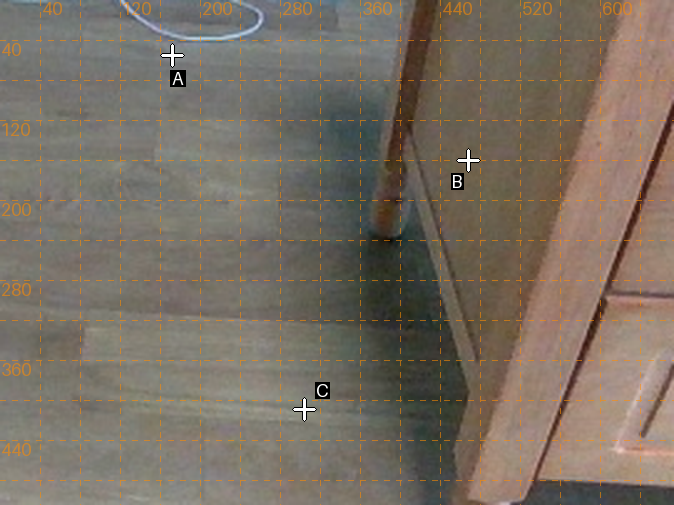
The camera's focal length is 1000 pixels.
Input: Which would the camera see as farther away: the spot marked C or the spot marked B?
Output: the spot marked C
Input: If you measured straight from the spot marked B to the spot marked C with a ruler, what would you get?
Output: 25.2 cm
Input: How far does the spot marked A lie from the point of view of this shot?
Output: 124.2 cm
